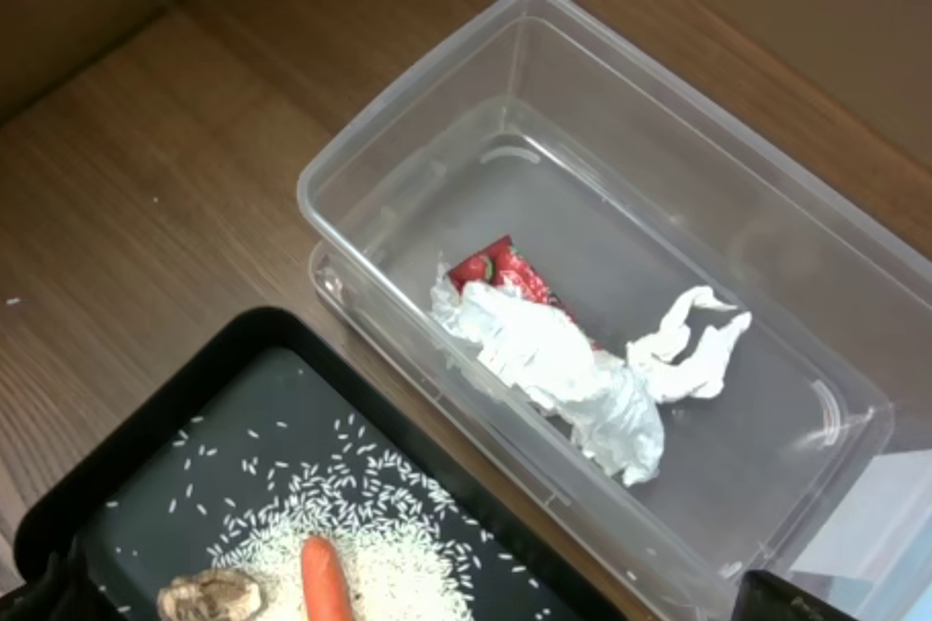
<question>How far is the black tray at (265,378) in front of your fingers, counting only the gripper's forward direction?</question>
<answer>11.0 inches.</answer>
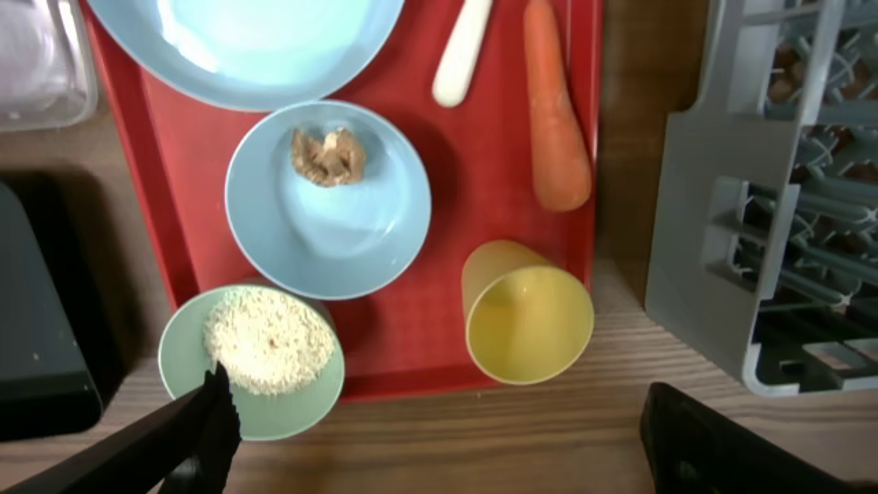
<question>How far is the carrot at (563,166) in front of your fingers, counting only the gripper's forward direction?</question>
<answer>8.0 inches.</answer>
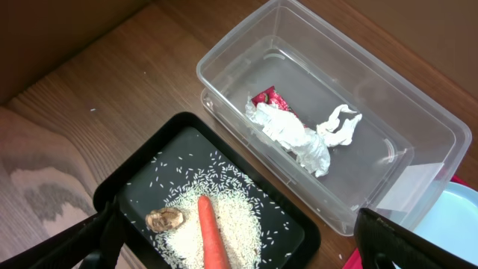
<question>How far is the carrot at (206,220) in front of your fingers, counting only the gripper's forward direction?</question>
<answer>7.0 inches.</answer>
